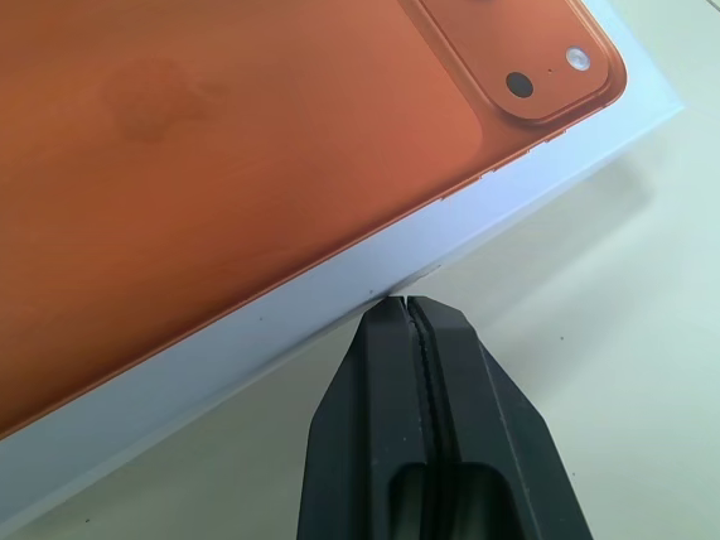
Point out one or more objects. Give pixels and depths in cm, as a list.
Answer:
- table [570,318]: 13.9 cm

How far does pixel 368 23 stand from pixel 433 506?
3.85 inches

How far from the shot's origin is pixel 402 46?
11.1 centimetres

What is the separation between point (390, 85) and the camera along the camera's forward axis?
10.8 centimetres

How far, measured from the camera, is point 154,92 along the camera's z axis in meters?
0.09

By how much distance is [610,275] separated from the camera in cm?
14.7

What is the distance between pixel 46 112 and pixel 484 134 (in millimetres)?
87

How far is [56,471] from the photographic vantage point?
7.1cm

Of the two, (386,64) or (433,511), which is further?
(386,64)

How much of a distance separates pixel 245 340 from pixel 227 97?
0.159ft

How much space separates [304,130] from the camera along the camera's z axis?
0.325ft

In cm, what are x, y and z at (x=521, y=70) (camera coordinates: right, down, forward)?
(3.7, -4.6, 11.5)

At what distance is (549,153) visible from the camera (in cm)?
10.6

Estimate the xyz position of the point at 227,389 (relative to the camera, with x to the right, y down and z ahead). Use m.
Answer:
(-0.021, 0.019, 0.078)

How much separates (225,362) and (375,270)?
0.03 m

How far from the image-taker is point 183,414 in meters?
0.08

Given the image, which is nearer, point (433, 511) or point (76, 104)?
point (433, 511)
